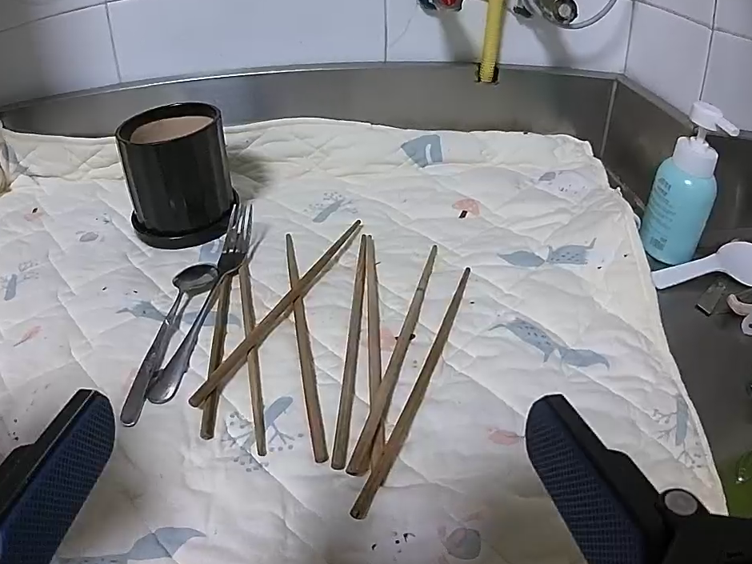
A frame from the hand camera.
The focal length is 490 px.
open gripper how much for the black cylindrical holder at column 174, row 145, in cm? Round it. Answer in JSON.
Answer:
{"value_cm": 10}
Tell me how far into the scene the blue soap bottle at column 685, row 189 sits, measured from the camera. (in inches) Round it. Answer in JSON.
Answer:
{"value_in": 14}
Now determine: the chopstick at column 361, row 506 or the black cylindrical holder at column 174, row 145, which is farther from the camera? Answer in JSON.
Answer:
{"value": "black cylindrical holder"}
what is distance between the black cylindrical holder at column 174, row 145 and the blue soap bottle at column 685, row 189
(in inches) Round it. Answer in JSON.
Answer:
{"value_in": 19}
